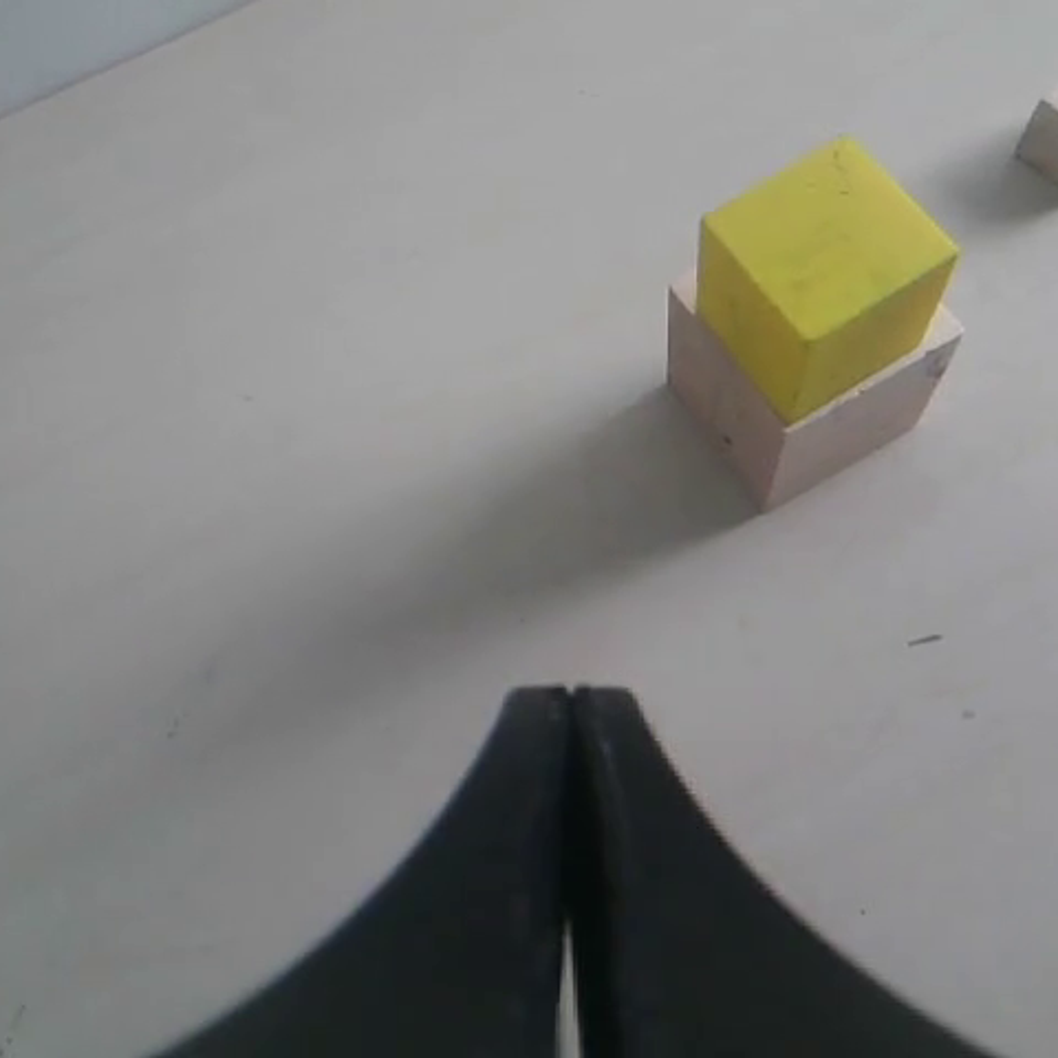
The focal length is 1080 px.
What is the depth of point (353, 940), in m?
0.070
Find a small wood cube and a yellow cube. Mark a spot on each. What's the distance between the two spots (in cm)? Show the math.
Small wood cube: pixel (781, 461), depth ≈ 41.9 cm
Yellow cube: pixel (825, 265), depth ≈ 35.1 cm
Gap in the image plane ≈ 6.2 cm
Depth gap = 41.9 - 35.1 = 6.8 cm
Distance = √(gap in the image plane² + depth gap²) = √(6.2² + 6.8²) = 9.2 cm
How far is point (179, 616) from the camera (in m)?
0.463
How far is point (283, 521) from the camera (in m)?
0.478
